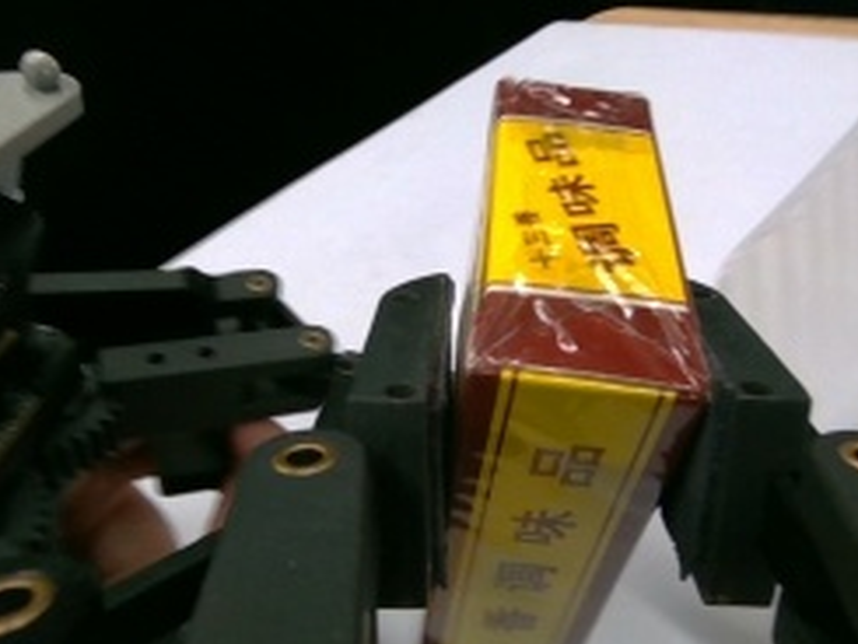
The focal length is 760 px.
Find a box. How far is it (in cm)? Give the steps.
Pixel: (579, 397)
Endpoints: (456, 397), (696, 425)
Size in the image = sqrt((696 - 456)**2 + (425 - 397)**2) = 242 px
Actual size ~ 2.5 cm
Distance = focal length * actual size / size in the image = 760 * 2.5 / 242 = 7.9 cm
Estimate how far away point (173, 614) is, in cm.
6.8
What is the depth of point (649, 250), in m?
0.090
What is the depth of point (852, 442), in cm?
7.3
